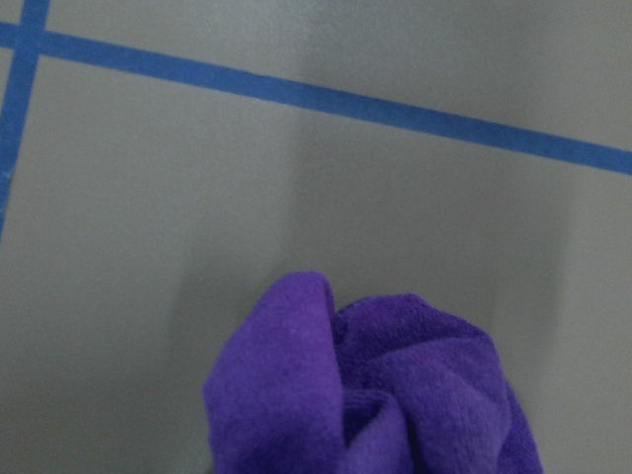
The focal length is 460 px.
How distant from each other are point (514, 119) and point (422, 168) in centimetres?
4.5

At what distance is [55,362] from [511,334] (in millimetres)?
185

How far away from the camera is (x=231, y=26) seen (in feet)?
0.603

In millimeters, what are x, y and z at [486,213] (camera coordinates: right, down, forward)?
(71, -9, 192)

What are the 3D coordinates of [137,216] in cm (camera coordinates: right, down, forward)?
(-7.1, -0.7, 18.2)

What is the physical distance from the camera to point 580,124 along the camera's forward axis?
194 mm

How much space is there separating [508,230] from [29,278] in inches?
7.68

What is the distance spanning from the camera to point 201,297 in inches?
7.24

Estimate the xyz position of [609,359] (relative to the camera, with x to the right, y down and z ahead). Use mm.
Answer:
(125, 53, 194)

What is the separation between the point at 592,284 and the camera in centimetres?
19.4

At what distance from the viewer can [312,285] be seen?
6.22 inches

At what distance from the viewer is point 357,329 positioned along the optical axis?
174 mm

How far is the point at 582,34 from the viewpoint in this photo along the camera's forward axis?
0.194 metres

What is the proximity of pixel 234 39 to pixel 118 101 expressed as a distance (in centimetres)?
5.2

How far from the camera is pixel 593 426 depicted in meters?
0.194

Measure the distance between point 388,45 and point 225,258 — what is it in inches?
4.32

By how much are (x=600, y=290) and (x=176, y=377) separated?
7.12 inches

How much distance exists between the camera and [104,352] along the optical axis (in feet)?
0.595
